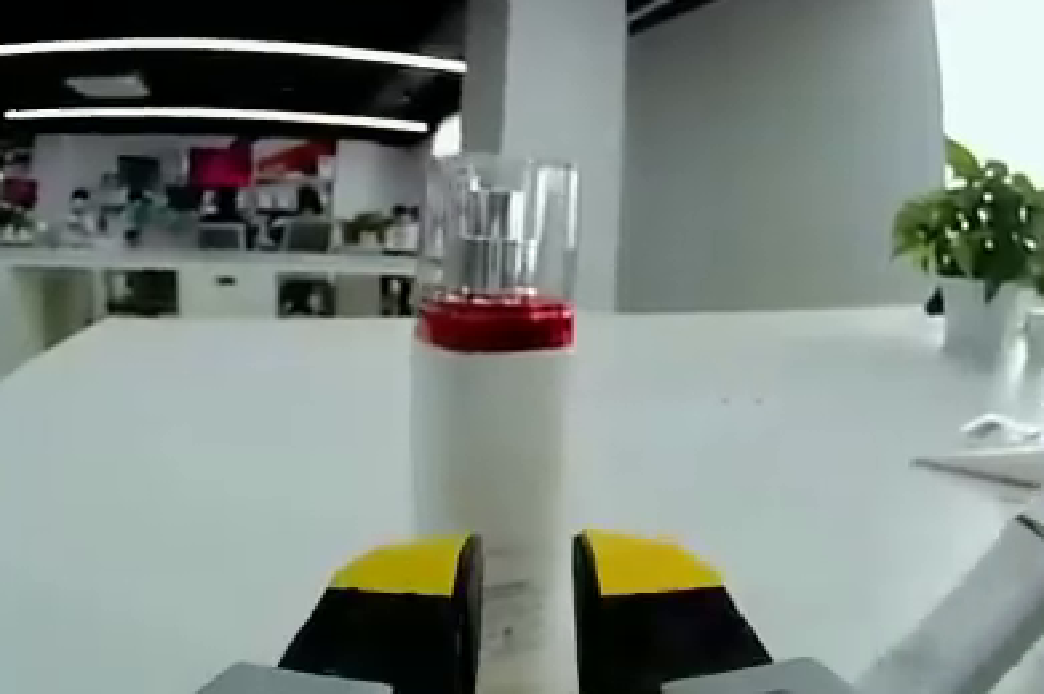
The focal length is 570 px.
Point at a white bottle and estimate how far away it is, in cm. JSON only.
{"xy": [495, 332], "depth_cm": 13.5}
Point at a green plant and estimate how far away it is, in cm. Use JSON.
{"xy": [986, 225], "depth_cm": 69.0}
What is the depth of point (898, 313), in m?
1.258
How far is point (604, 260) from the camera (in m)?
2.968
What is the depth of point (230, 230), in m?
3.616
